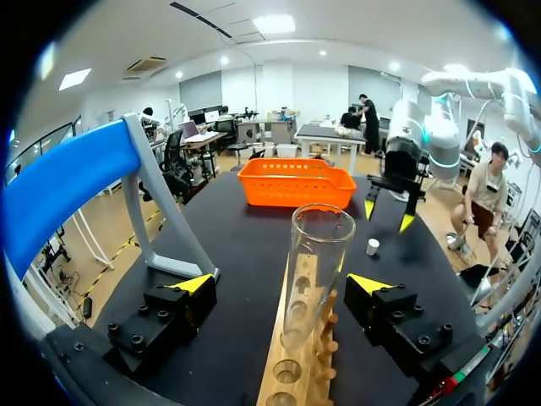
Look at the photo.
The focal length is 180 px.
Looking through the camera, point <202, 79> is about 4176 mm away.
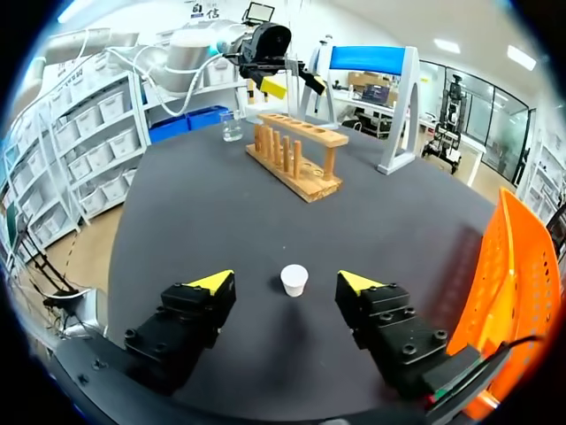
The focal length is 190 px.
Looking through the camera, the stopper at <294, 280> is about 140 mm away.
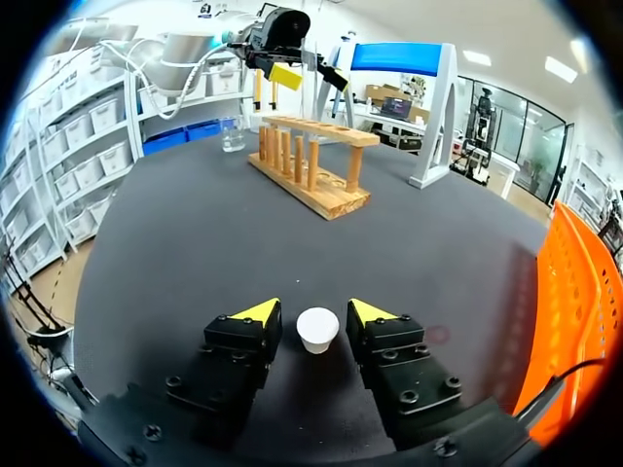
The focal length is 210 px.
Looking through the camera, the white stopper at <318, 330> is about 94 mm away.
